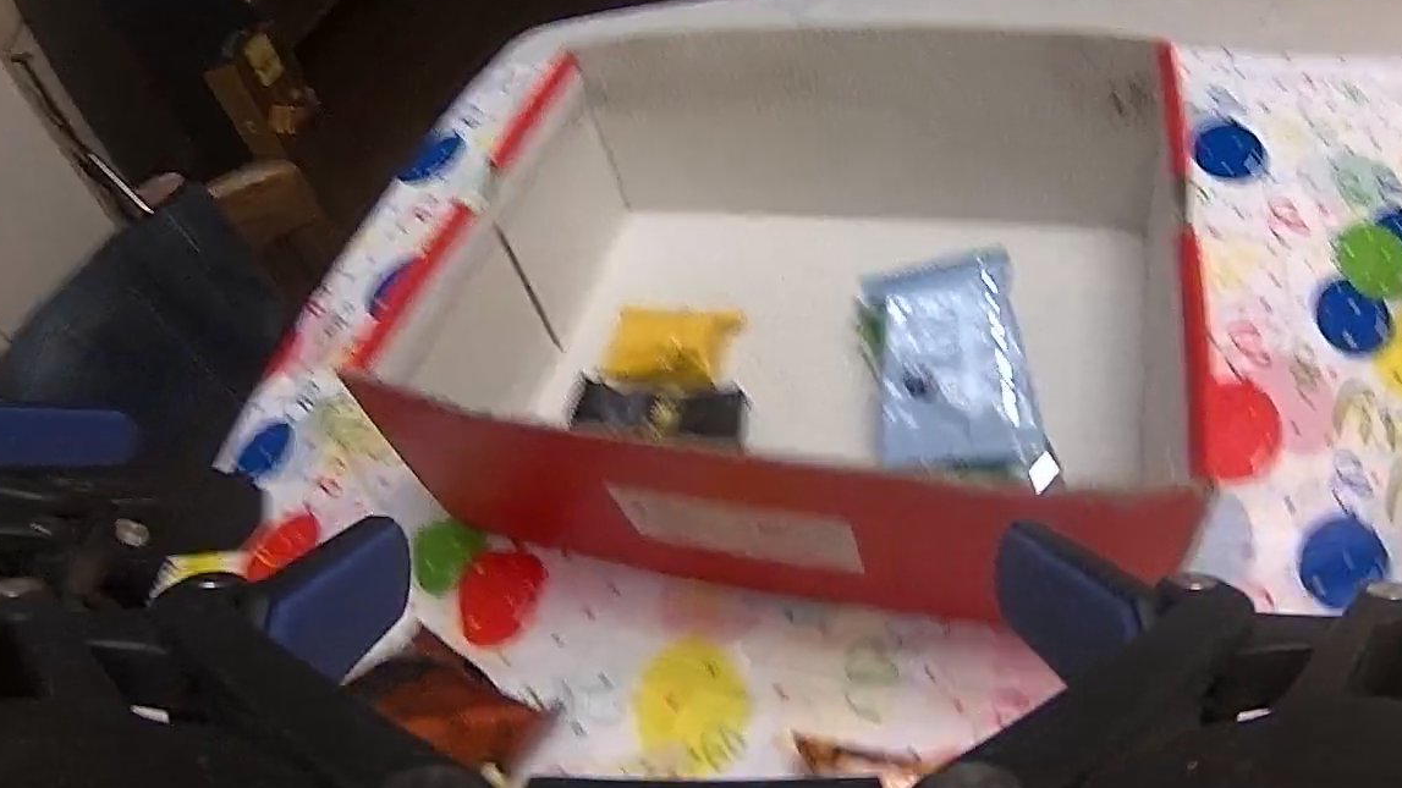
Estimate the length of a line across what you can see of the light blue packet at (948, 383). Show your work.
Actual span ~ 5.8 cm
Edges: (877, 401), (1026, 365)
Span in pixels = sqrt((1026 - 877)**2 + (401 - 365)**2) = 153 px
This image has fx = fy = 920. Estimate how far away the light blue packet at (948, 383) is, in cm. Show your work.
Depth = focal length * actual span / span in pixels = 920 * 5.8 / 153 = 34.9 cm
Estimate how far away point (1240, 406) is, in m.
0.32
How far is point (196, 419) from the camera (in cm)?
59.1
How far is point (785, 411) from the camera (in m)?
0.38
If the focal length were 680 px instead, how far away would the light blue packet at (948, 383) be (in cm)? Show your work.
Depth = focal length * actual span / span in pixels = 680 * 5.8 / 153 = 25.8 cm
